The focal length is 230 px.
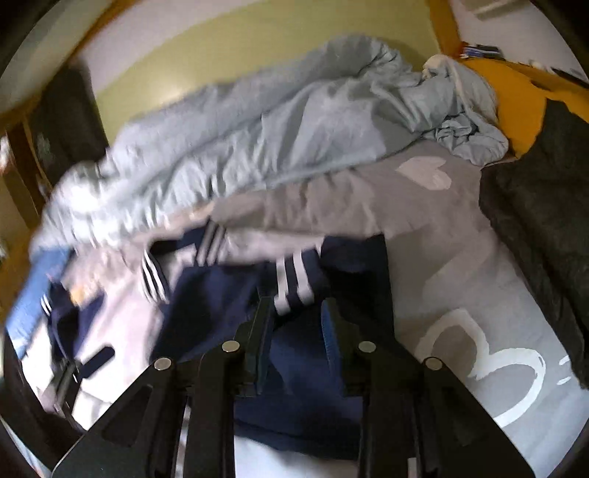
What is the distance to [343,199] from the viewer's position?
0.345 meters

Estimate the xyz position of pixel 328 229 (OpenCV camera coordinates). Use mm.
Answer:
(48, -22, 305)

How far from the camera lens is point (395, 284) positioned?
20.7 centimetres

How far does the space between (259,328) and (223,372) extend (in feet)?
0.100

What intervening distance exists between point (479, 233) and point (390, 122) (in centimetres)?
31.2

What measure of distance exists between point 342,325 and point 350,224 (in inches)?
8.77

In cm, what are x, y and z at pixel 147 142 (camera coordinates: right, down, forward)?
(-35.9, -25.5, 43.2)

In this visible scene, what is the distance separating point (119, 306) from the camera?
12.20 inches

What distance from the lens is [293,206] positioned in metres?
0.371

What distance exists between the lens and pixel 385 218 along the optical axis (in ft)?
0.935

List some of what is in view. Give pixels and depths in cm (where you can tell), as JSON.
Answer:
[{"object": "folded navy sleeve", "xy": [221, 305]}, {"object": "rumpled pale-blue duvet", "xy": [258, 140], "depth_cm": 41.1}, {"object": "mustard pillow", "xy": [523, 99]}, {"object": "bed", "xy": [460, 257], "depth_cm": 19.7}]

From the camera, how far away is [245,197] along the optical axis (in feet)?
1.402

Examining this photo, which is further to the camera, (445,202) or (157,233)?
(157,233)

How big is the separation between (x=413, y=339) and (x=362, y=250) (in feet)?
0.349

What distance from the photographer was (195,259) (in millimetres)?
315

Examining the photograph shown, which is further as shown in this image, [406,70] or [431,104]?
[406,70]

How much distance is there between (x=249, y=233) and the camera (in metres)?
0.328

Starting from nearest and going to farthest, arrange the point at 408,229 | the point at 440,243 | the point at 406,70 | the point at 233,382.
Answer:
the point at 233,382 < the point at 440,243 < the point at 408,229 < the point at 406,70
